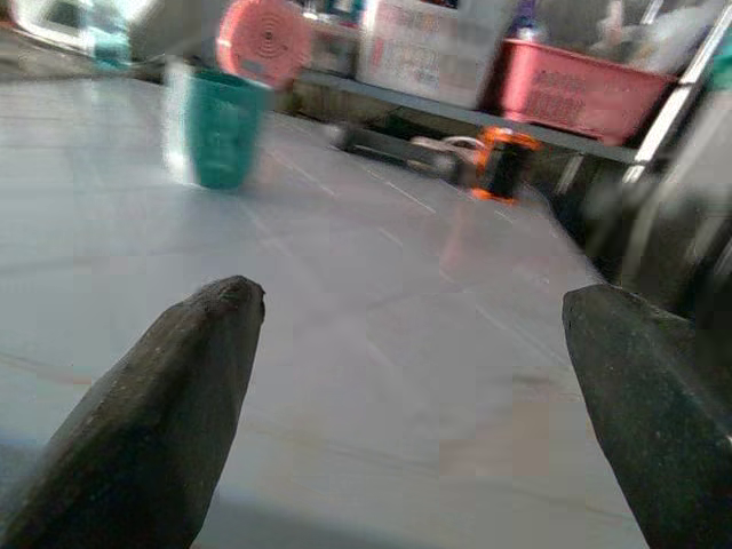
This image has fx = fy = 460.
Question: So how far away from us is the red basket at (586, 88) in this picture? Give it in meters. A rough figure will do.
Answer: The depth is 0.77 meters.

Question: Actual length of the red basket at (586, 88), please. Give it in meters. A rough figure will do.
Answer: I make the red basket at (586, 88) about 0.26 meters.

